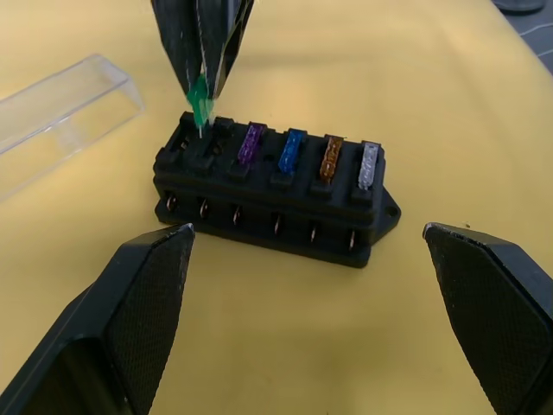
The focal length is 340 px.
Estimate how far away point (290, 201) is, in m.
0.139
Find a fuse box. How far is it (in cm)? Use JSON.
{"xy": [274, 192], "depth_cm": 14.0}
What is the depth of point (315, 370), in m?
0.122
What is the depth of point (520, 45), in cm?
24.4
